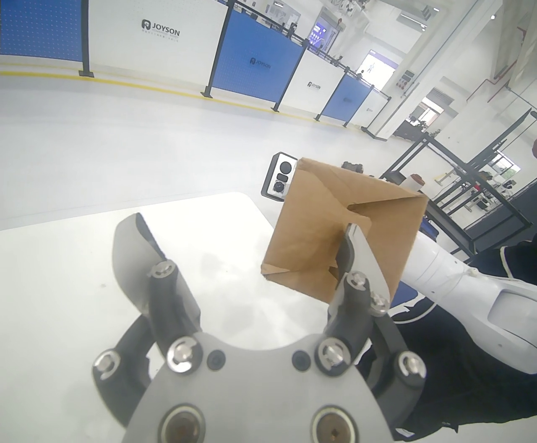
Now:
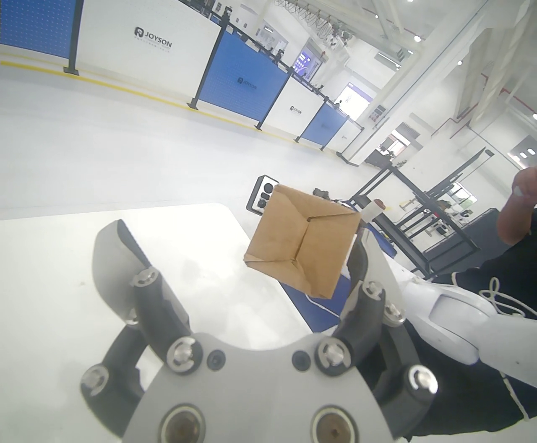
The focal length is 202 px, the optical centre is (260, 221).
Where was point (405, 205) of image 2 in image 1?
[440, 180]
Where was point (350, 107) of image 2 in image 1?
[373, 76]
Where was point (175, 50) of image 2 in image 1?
[184, 38]
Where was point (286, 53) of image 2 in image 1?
[299, 26]
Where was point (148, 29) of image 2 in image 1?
[155, 20]
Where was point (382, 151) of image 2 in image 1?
[413, 121]
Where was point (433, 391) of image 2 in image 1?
on the gripper
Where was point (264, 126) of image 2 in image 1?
[282, 107]
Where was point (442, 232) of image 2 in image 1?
[483, 207]
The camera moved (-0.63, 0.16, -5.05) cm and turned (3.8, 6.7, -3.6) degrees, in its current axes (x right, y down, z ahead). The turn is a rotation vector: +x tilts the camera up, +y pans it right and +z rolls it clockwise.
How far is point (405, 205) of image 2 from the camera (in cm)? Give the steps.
In image 1: (440, 180)
Lens distortion: too large to triangulate
Depth by eye: about 494.3 cm
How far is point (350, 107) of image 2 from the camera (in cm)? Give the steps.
In image 1: (373, 76)
Lens distortion: too large to triangulate
Depth by eye: about 560.9 cm
